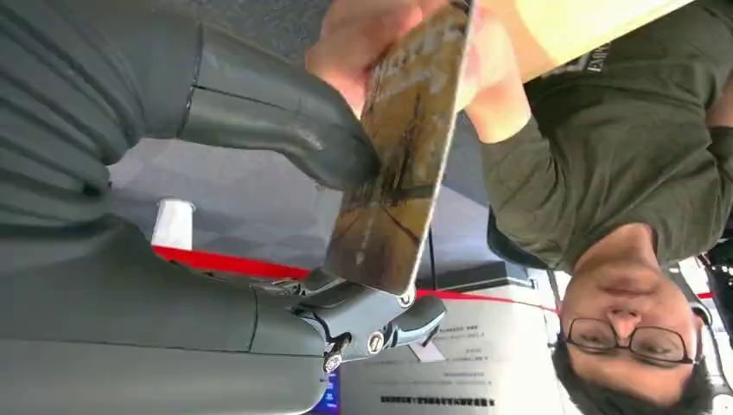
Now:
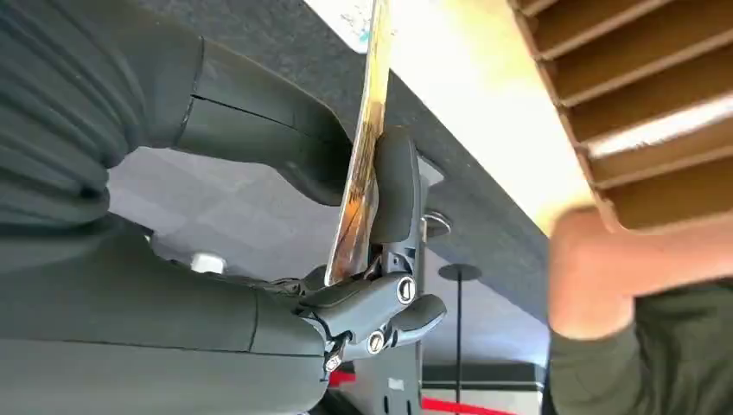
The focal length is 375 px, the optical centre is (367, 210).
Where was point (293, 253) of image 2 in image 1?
[258, 184]
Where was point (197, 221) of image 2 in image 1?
[152, 164]
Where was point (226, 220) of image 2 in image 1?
[183, 158]
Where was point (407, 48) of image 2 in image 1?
out of view
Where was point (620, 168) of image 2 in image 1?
out of view
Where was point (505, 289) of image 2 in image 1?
[467, 190]
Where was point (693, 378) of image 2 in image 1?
[607, 177]
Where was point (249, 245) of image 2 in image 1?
[212, 182]
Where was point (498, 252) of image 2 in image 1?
[456, 151]
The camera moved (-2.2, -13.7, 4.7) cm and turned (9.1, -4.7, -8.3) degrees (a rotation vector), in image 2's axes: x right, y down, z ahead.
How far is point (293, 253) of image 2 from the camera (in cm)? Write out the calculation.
Match in image 1: (258, 184)
Lens distortion: small
With the camera's turn undone = (258, 184) rotated by (-9.1, 4.7, 8.3) degrees = (291, 230)
Disparity in y = 230 - 253 = -23 px
Pixels from centre = 230 - 210 = 20 px
Depth = (focal length × move down - pixels from centre × move ahead) / disparity = (375 × (-13.7) - 20 × 4.7) / (-23) = (-5137.5 - 94) / (-23) = -5231.5 / (-23) = 227.5 cm
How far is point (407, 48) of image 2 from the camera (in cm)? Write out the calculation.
Match in image 1: out of view, so can't triangulate
Estimated depth ≈ 27.9 cm
